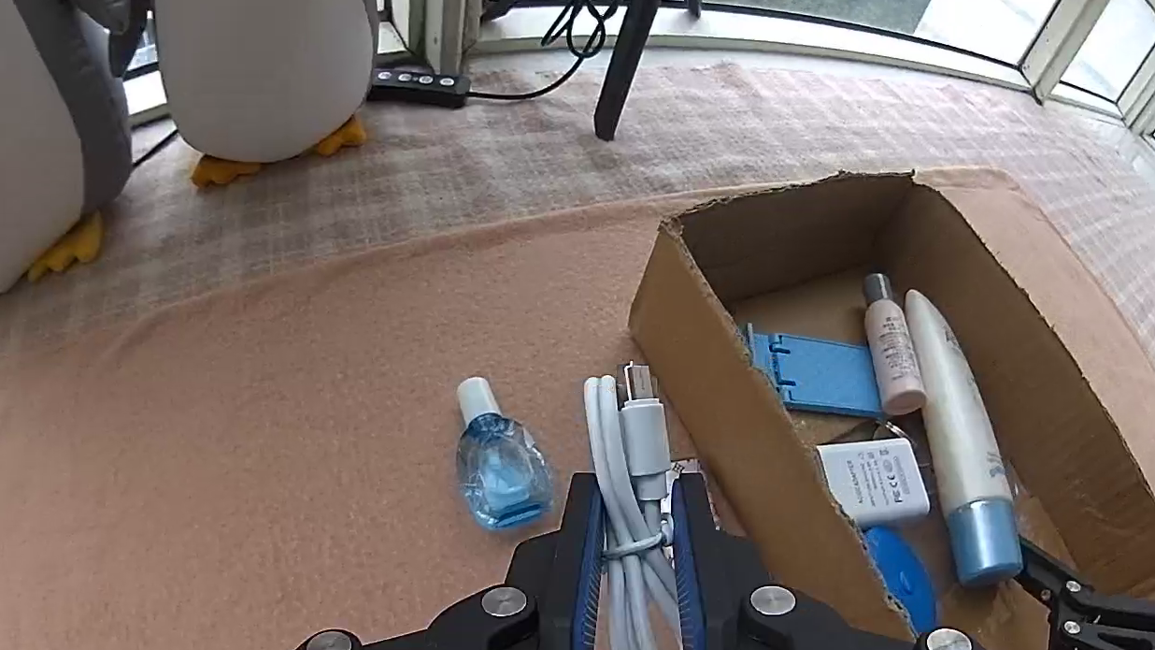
1. Am I right that the small blue bottle is wider than 0.5 in?
yes
